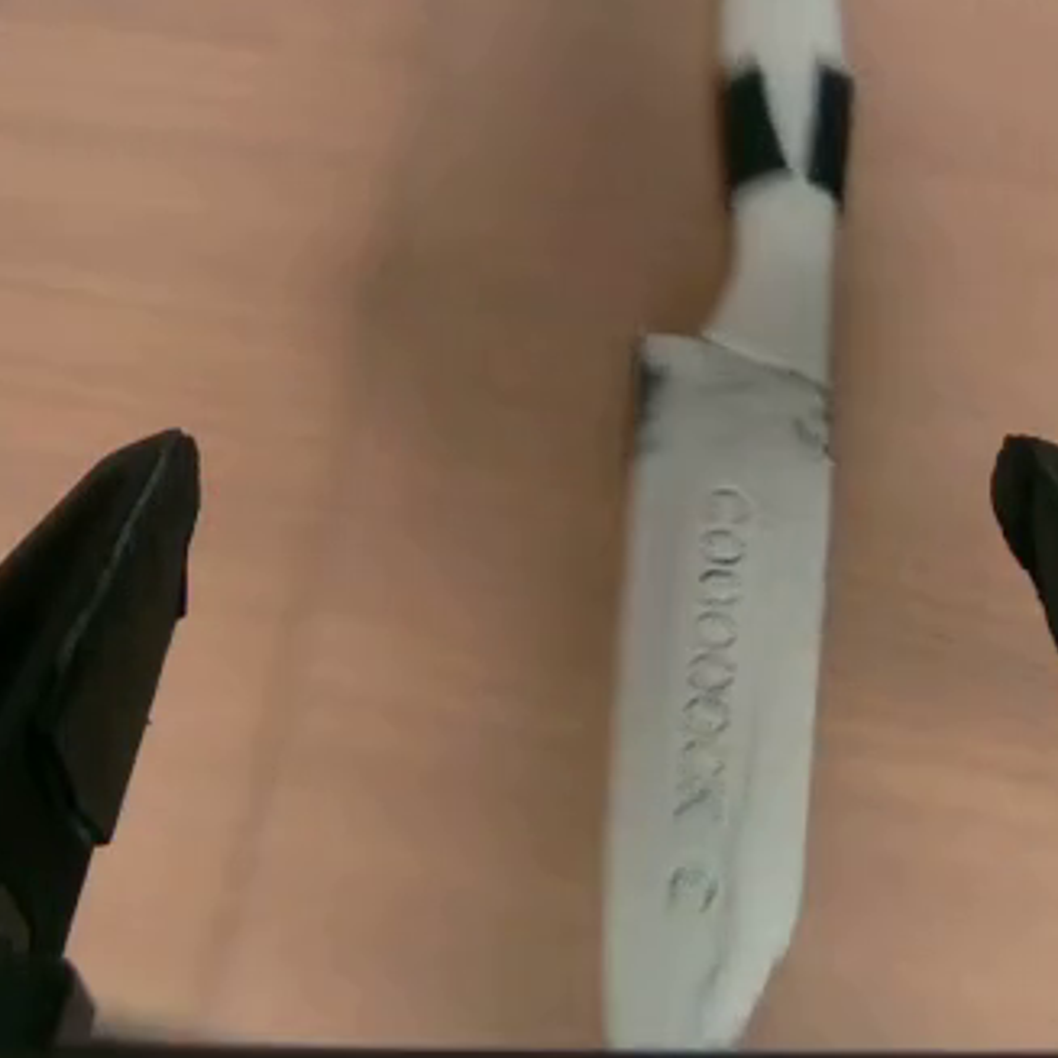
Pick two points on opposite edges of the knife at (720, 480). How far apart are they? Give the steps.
True size ≈ 4.6 cm
Edges: (636, 474), (830, 488)
Size in the image = √((830 − 636)² + (488 − 474)²) = 195 px
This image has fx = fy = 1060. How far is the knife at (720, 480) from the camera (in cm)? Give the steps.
Depth = focal length × true size / size in the image = 1060 × 4.6 / 195 = 25.0 cm
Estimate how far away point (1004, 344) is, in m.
0.28
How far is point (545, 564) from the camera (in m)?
0.27
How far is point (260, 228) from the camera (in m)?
0.29
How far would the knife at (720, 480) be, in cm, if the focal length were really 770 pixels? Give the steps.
Depth = focal length × true size / size in the image = 770 × 4.6 / 195 = 18.2 cm
